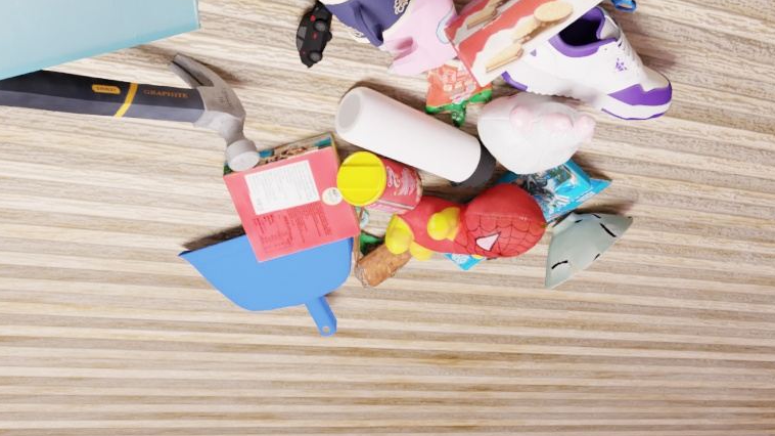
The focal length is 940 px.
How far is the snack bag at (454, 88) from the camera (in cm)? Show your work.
Opposite edges: (436, 67), (482, 103)
Physical size across the view ≈ 7.2 cm
Size in pixels = √((482 − 436)² + (103 − 67)²) = 58 px
Depth = focal length × physical size ÷ size in pixels = 940 × 7.2 ÷ 58 = 116.7 cm
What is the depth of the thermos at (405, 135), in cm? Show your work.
Opposite edges: (338, 107), (494, 170)
Physical size across the view ≈ 21.4 cm
Size in pixels = √((494 − 338)² + (170 − 107)²) = 168 px
Depth = focal length × physical size ÷ size in pixels = 940 × 21.4 ÷ 168 = 119.7 cm
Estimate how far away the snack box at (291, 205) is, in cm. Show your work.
Opposite edges: (228, 192), (339, 159)
Physical size across the view ≈ 15.0 cm
Size in pixels = √((339 − 228)² + (192 − 159)²) = 116 px
Depth = focal length × physical size ÷ size in pixels = 940 × 15.0 ÷ 116 = 121.6 cm
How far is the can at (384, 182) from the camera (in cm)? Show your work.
Opposite edges: (338, 169), (420, 199)
Physical size across the view ≈ 11.1 cm
Size in pixels = √((420 − 338)² + (199 − 169)²) = 87 px
Depth = focal length × physical size ÷ size in pixels = 940 × 11.1 ÷ 87 = 119.9 cm
